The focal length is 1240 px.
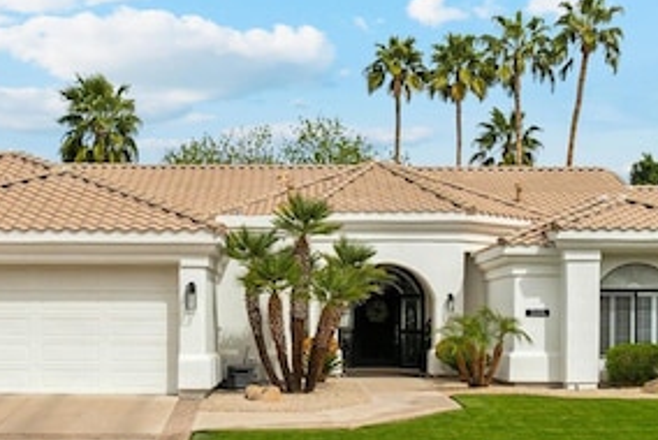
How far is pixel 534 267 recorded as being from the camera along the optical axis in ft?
88.5

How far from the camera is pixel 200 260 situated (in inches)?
947

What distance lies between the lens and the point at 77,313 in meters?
24.2

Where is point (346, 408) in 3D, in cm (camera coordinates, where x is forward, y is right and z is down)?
(2232, 30, 333)

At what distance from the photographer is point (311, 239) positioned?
2962 centimetres

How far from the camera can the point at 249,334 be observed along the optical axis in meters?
29.0

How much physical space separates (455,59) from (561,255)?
37.3m

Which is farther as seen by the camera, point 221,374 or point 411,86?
point 411,86

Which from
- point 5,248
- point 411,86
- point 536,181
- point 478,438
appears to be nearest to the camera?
point 478,438

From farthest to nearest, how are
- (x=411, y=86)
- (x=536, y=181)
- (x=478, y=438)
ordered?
(x=411, y=86) → (x=536, y=181) → (x=478, y=438)

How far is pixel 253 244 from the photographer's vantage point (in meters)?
23.2

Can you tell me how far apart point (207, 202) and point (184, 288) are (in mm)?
9212

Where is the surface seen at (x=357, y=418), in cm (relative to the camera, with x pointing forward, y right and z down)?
(2135, 49, 334)

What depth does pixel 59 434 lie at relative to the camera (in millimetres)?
20259

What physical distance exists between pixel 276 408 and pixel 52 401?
4.23m

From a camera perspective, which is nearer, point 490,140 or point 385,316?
point 385,316

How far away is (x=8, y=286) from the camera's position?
2419 cm

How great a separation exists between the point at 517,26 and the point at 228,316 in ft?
120

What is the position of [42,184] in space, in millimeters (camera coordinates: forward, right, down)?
(26646, -6179, -775)

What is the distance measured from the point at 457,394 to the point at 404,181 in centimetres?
886

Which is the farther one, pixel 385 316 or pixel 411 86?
pixel 411 86

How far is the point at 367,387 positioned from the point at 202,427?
632 centimetres

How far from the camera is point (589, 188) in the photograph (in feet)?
123
